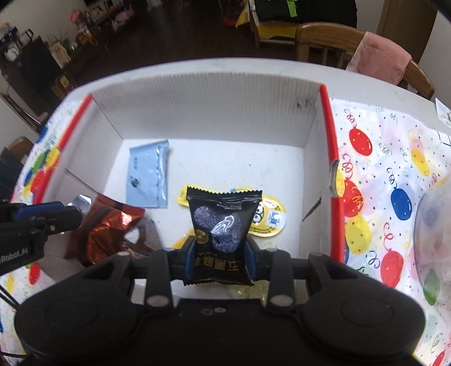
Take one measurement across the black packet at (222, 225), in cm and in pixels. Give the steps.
Real size ≈ 6.0 cm
Endpoints: (219, 281), (224, 193)
Apparent size = √((224 − 219)² + (281 − 193)²) = 88 px
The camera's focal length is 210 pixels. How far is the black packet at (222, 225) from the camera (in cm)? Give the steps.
Distance = focal length × real size ÷ apparent size = 210 × 6.0 ÷ 88 = 14.3 cm
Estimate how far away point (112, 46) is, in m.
2.148
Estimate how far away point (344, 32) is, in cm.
37.8
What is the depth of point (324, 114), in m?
0.155
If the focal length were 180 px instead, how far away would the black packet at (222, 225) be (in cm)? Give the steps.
Distance = focal length × real size ÷ apparent size = 180 × 6.0 ÷ 88 = 12.3 cm
